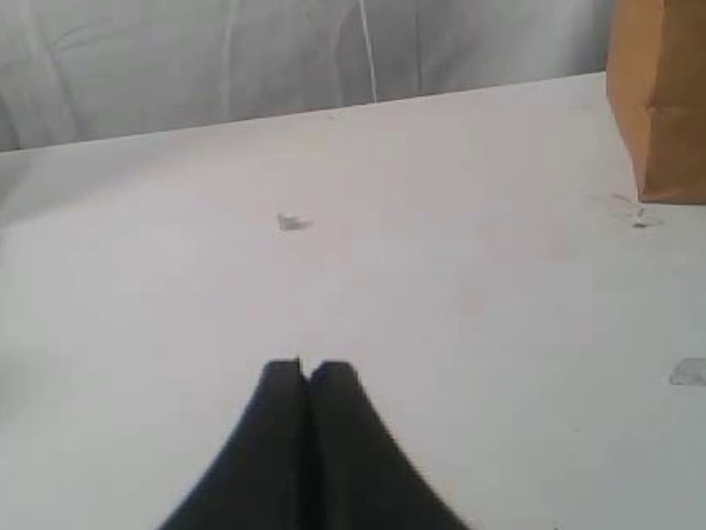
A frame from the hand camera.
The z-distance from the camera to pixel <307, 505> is 9.3 cm.
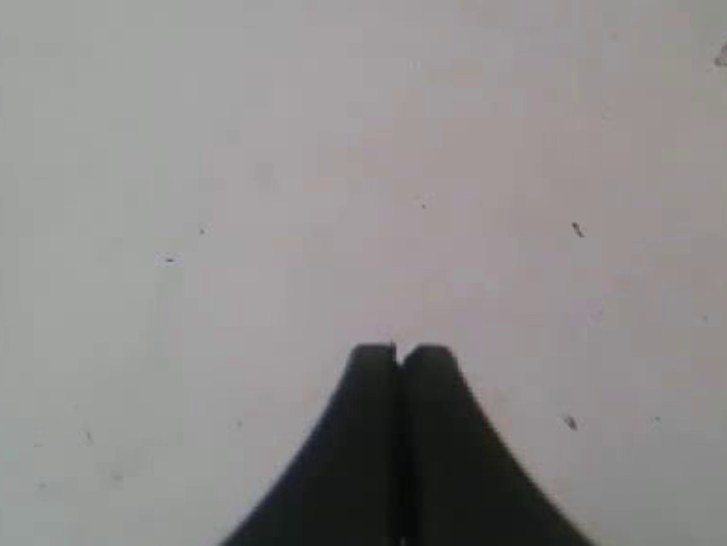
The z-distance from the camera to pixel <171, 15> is 43.9 cm.
